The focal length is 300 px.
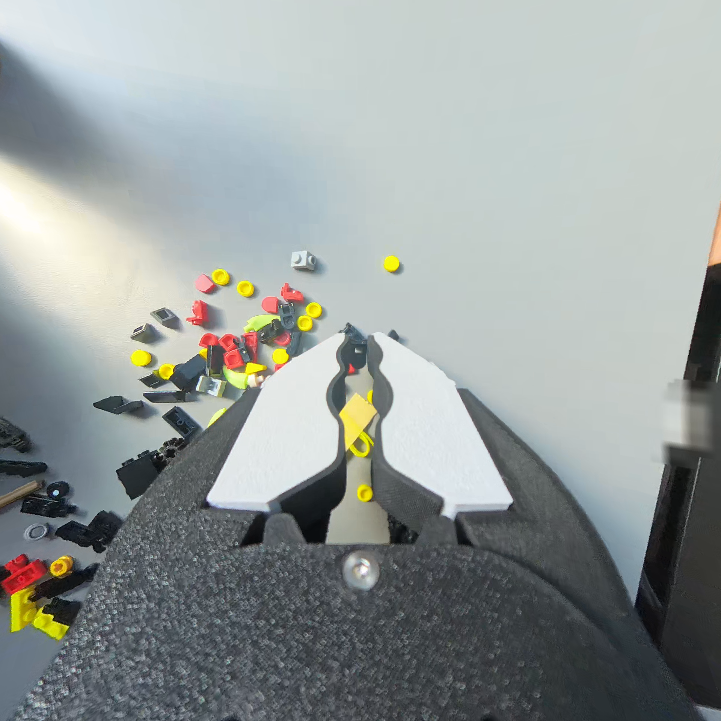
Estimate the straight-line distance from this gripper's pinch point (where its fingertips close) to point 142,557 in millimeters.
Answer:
107

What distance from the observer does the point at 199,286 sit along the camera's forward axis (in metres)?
0.154

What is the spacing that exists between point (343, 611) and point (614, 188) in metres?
0.243

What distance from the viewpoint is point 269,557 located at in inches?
1.99

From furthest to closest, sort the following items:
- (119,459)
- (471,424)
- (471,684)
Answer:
(119,459), (471,424), (471,684)

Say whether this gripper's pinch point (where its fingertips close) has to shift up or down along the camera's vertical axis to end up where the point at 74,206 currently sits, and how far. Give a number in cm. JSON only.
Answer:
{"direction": "up", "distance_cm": 6.8}

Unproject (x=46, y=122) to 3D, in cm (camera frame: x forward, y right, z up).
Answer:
(15.5, -16.1, 12.2)

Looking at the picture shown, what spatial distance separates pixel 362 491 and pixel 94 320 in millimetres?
162

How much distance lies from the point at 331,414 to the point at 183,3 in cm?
23.8

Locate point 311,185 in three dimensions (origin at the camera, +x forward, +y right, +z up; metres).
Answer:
(0.164, -0.027, 0.095)

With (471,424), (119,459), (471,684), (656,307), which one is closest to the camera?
(471,684)

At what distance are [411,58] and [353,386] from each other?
0.616ft

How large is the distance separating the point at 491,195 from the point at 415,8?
0.115m

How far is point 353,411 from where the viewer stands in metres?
0.158

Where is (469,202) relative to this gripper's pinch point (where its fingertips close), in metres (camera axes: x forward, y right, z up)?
(0.027, 0.062, 0.079)

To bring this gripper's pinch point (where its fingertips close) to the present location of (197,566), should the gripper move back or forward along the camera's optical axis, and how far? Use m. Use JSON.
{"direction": "back", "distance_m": 0.091}

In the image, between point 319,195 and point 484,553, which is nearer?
point 484,553

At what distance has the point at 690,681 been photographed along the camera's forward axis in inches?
6.61

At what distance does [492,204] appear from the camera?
0.561 ft

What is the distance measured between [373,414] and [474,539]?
103 mm

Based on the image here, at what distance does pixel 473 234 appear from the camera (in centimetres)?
17.0

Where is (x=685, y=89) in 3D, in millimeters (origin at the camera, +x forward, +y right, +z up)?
(182, 196, 163)

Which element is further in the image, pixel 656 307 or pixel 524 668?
pixel 656 307

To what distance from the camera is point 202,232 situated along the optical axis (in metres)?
0.159

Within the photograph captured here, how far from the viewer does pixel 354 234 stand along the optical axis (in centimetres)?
16.5

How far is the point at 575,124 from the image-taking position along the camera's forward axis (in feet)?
0.578

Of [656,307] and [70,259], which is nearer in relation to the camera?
[70,259]
